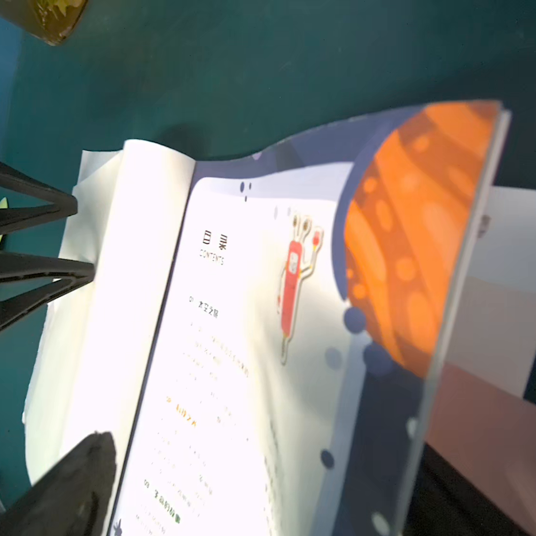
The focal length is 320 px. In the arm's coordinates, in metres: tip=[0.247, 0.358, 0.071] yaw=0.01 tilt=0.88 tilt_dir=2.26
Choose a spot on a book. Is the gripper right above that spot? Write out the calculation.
Book: pixel (250, 340)
Going straight down, the gripper lands at: (324, 422)
Error right in the picture: about -0.028 m
Error up in the picture: about 0.032 m
Picture right, in the arm's axes = (cos(yaw), sin(yaw)) = (cos(0.01), sin(0.01)) = (1.000, 0.010)
Picture up, in the arm's axes = (-sin(yaw), cos(yaw)) = (-0.010, 1.000)
Move = error right * picture right + error up * picture up = -0.028 * (1.000, 0.010) + 0.032 * (-0.010, 1.000) = (-0.028, 0.032) m
Target = tip + move = (0.247, 0.358) + (-0.028, 0.032) = (0.219, 0.390) m
Length of the move = sqrt((-0.028)^2 + 0.032^2) = 0.043 m
Lined up (within 0.02 m)? 0.043 >= 0.02, so no
